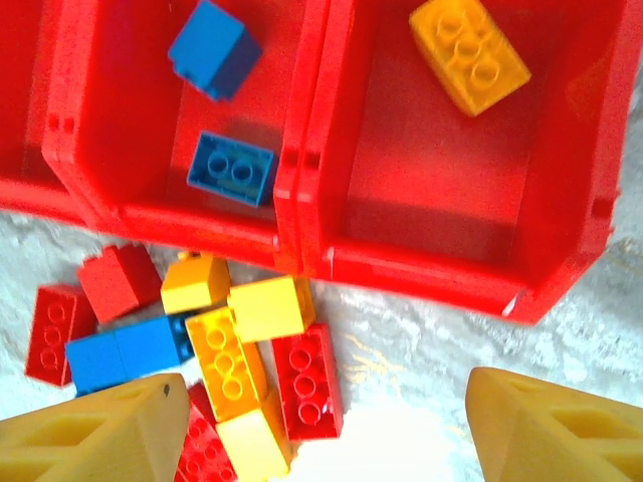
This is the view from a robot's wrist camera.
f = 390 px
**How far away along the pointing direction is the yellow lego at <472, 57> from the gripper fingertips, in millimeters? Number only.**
152

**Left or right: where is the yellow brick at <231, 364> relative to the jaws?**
left

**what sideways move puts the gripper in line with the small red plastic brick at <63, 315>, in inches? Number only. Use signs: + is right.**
-6.8

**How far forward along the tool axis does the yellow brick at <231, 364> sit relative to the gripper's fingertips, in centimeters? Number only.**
12.0

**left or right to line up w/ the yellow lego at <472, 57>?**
right

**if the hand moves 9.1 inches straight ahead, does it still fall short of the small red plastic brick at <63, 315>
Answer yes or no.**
no

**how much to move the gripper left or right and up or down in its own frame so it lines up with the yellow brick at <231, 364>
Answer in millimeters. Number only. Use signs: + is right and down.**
[-58, 102]

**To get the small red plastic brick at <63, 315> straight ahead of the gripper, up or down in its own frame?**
down

